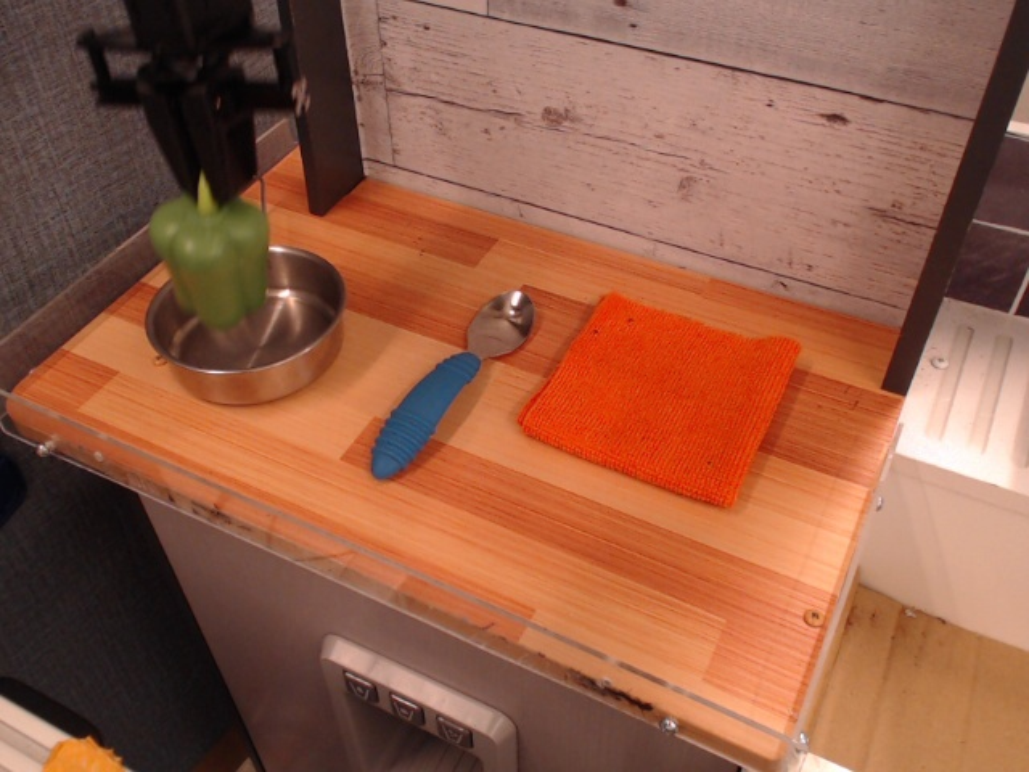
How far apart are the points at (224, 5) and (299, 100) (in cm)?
5.1
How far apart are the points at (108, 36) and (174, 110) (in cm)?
4.1
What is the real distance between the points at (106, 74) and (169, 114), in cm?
4.0
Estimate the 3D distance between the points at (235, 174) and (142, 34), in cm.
6.4
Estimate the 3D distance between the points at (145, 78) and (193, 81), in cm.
1.9
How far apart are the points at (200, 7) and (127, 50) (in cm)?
3.7
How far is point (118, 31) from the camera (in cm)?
41.3
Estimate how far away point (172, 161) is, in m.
0.42
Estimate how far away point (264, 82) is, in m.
0.40
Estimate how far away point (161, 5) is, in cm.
37.6
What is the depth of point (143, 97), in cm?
40.3
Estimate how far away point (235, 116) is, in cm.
40.5
